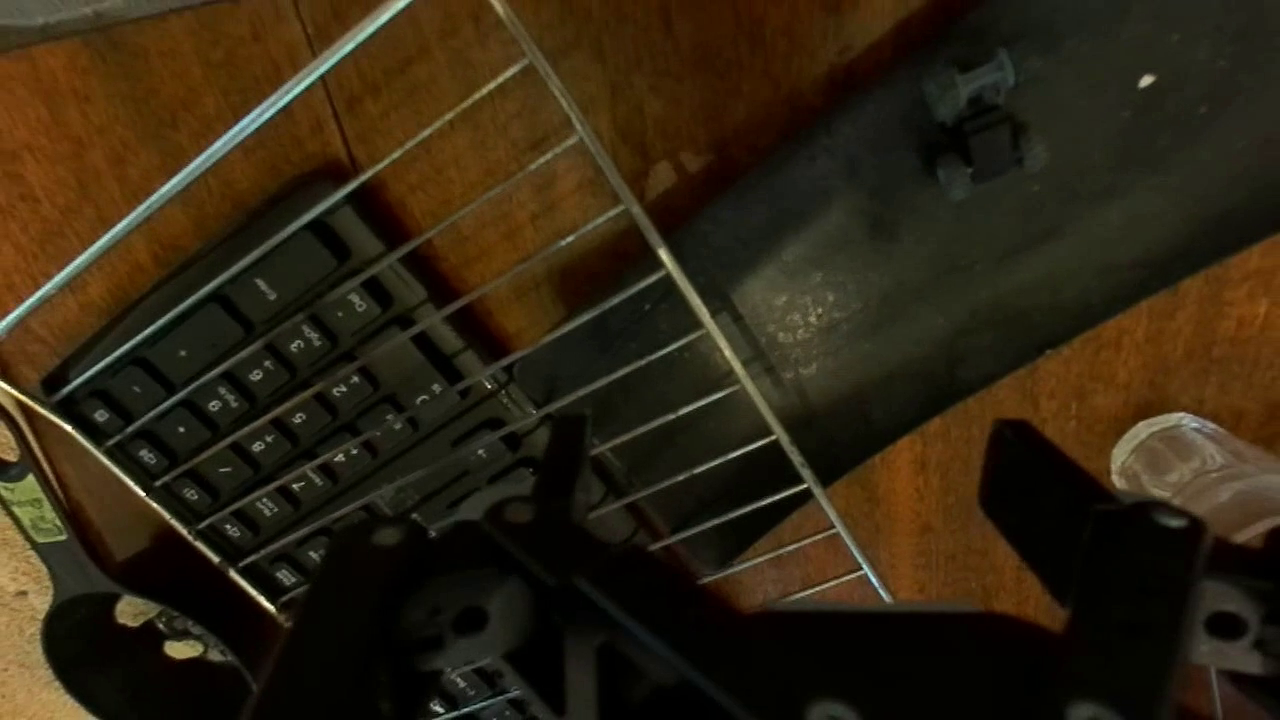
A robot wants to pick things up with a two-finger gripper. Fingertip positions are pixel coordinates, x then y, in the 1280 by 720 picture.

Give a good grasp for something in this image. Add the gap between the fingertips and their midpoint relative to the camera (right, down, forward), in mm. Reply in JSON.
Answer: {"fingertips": [[898, 133], [1037, 70]], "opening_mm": 36, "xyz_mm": [83, -68, 190]}

